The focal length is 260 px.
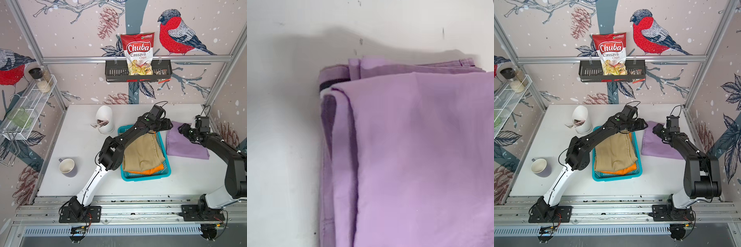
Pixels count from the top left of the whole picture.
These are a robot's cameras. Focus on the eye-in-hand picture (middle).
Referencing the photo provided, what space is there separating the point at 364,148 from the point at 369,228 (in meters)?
0.052

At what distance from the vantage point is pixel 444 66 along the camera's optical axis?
288 mm

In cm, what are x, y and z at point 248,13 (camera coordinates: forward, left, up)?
(19.9, 7.8, 6.7)

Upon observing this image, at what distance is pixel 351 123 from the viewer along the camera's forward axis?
18.2 centimetres

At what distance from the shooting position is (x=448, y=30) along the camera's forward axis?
310 millimetres

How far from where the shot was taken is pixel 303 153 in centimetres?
19.6

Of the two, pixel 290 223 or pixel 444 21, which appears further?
pixel 444 21

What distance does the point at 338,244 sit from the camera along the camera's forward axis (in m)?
0.171

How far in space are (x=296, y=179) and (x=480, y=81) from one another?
191mm

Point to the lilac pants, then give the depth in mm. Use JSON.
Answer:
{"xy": [424, 180], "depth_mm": 199}

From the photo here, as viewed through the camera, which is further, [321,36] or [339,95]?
[321,36]

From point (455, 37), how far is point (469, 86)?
0.095 meters

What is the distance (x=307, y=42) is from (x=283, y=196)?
0.108 meters

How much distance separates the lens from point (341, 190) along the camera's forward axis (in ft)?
0.582

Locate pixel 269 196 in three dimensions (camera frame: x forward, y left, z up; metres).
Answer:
(0.180, 0.063, -0.045)

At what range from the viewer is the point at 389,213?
0.606 ft

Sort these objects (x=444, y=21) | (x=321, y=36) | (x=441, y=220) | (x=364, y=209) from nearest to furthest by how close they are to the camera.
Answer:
(x=364, y=209)
(x=441, y=220)
(x=321, y=36)
(x=444, y=21)

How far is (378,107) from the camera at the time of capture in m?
0.192
